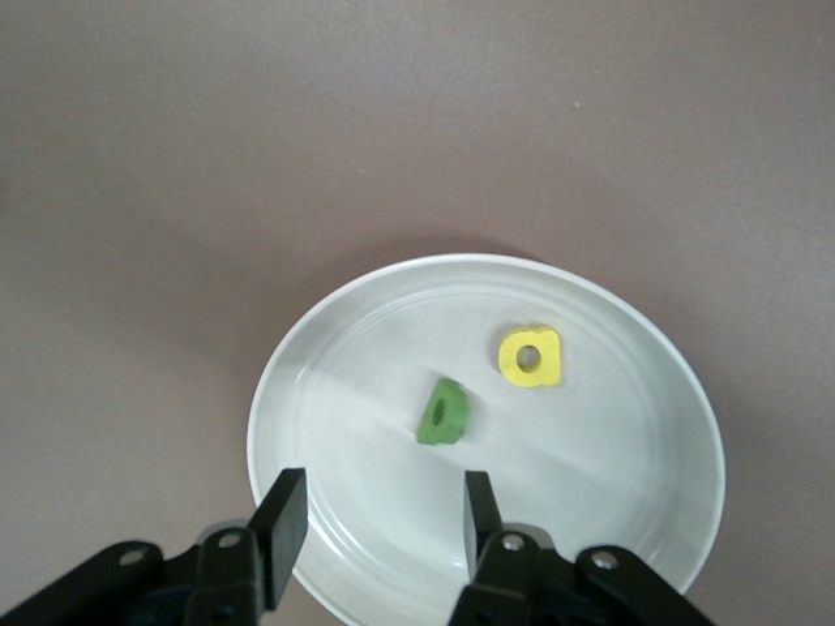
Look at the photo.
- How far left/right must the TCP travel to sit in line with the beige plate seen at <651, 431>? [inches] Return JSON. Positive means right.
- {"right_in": 4.2}
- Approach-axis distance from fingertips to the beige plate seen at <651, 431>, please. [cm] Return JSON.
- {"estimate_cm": 4.5}
